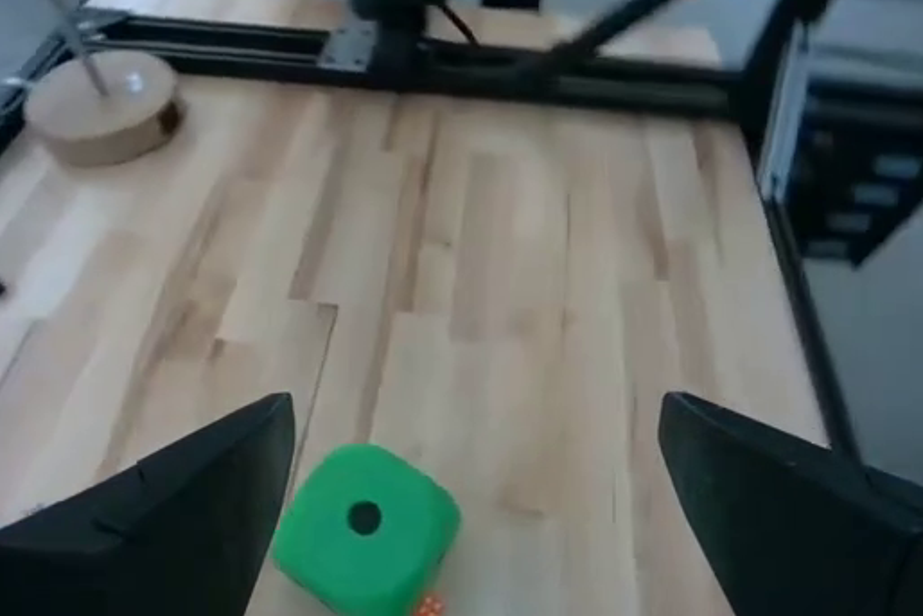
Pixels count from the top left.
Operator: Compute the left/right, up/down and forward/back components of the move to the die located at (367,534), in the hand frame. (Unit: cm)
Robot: The displacement from the fingertips to the die located at (367,534) in the end-effector frame is 4.1 cm left, 14.6 cm down and 13.6 cm forward.
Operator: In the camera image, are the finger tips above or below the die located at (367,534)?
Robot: In the camera image, the finger tips are above the die located at (367,534).
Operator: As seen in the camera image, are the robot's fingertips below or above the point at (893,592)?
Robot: In the camera image, the robot's fingertips are above the point at (893,592).
